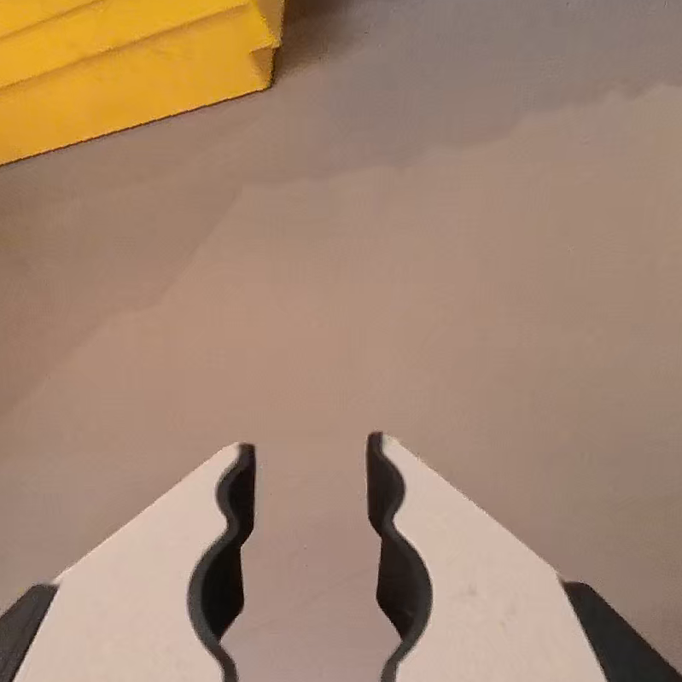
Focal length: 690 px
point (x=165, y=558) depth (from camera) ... 3.6 inches.
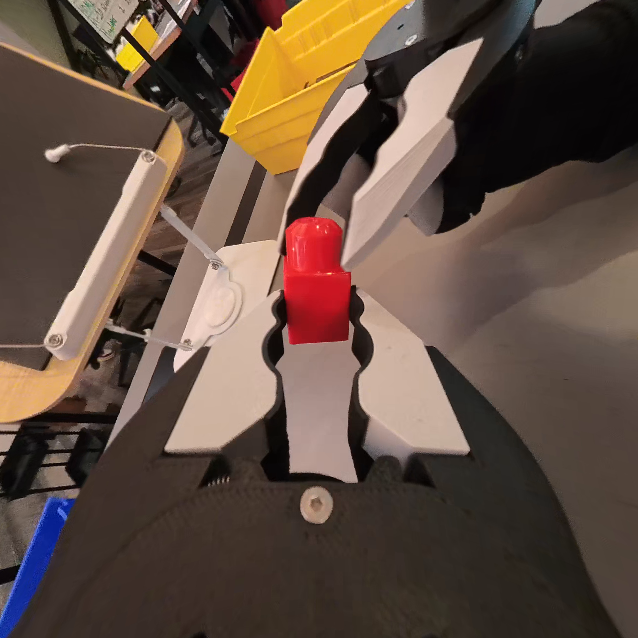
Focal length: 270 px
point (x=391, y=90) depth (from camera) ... 5.7 inches.
